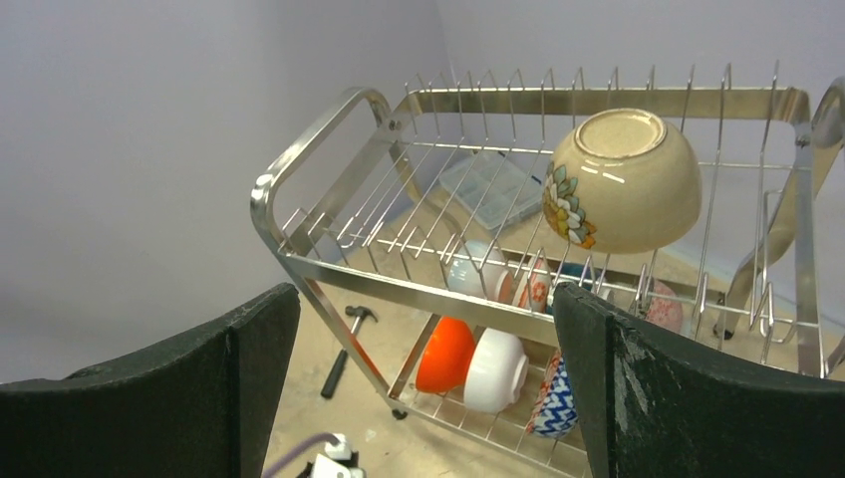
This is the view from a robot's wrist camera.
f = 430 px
### how far ahead along the gripper direction is the white bowl at column 464, row 278
25.1 centimeters.

### Lateral offset direction of the orange bowl at column 449, row 349 relative to the TCP: left or right?
Right.

### Operator check: the white bowl at column 464, row 278 left or right of TCP?
Right.

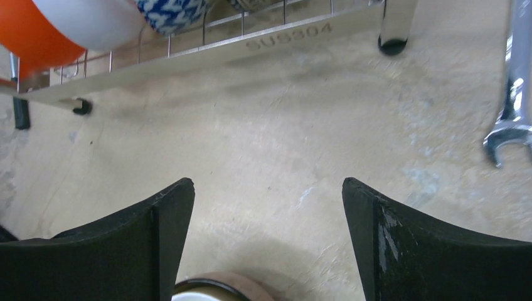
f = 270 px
### how far ahead along the gripper direction is the white bowl at column 100, row 23
15.1 centimeters.

### Lateral offset direction of the white bowl at column 100, row 23 relative to the TCP: left or right?
Left.

### Operator check: the orange bowl at column 43, row 48 left or right of TCP?
Left.

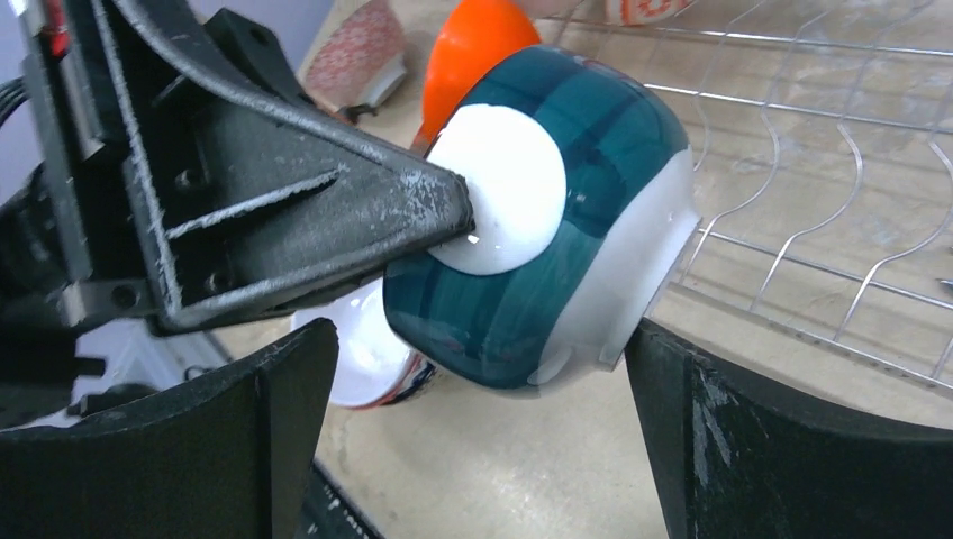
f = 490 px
### how far ahead along the gripper direction is the orange bowl at column 488, row 30
20.2 centimeters.

